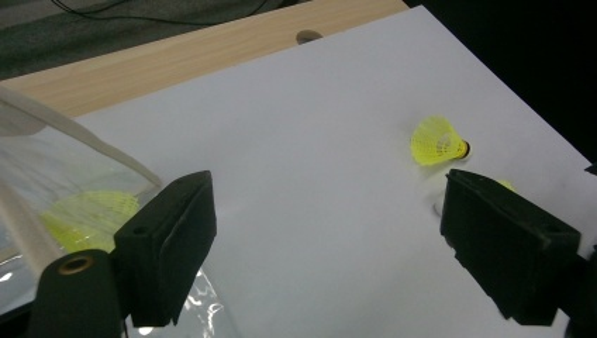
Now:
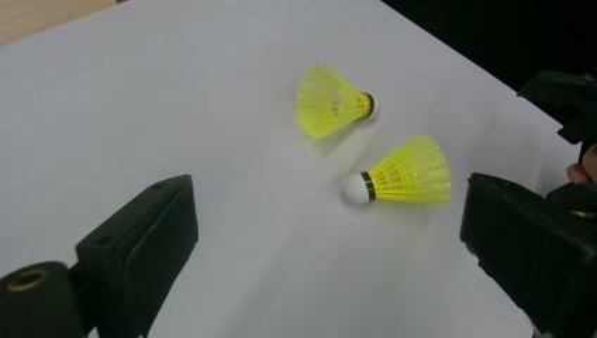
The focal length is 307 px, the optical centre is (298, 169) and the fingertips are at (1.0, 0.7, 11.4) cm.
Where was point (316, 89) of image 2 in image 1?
[428, 130]
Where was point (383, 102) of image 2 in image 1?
[476, 150]
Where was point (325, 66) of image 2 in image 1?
[443, 117]
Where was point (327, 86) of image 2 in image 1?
[437, 130]
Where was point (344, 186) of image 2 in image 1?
[436, 201]
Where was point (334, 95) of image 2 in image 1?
[440, 137]
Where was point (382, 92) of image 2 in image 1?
[476, 142]
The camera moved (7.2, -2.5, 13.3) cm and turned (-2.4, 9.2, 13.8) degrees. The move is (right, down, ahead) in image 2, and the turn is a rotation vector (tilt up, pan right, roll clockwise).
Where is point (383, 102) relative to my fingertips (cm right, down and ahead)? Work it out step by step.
Match in image 1: (476, 150)
Lens distortion: small, but the point shifts too little to triangulate reliably
Depth: about 33.9 cm
Right of the camera = (x - centre x) * depth / focal length = (383 - 298) * 33.9 / 307 = 9.4 cm
Down from the camera = (y - centre y) * depth / focal length = (102 - 169) * 33.9 / 307 = -7.4 cm
From the fingertips = (right, down, depth) - fingertips = (9.4, -7.4, 33.9) - (1.0, 0.7, 11.4) = (8.4, -8.1, 22.5) cm
Between the fingers? no
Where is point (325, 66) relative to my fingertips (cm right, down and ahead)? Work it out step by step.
Match in image 1: (443, 117)
Lens distortion: small
Corrected for the turn = (443, 117) rotated by (2.4, -9.2, -13.8) degrees = (371, 81)
Parallax in x = 371 - 325 = 46 px
Pixels from centre = 371 - 298 = 73 px
Depth = (focal length * move right - pixels from centre * move ahead) / parallax = (307 * 7.2 - 73 * 13.3) / 46 = (2210.4 - 970.9) / 46 = 1239.5 / 46 = 26.9 cm
Right of the camera = (x - centre x) * depth / focal length = (325 - 298) * 26.9 / 307 = 2.4 cm
Down from the camera = (y - centre y) * depth / focal length = (66 - 169) * 26.9 / 307 = -9.0 cm
From the fingertips = (right, down, depth) - fingertips = (2.4, -9.0, 26.9) - (1.0, 0.7, 11.4) = (1.4, -9.7, 15.5) cm
Between the fingers? no
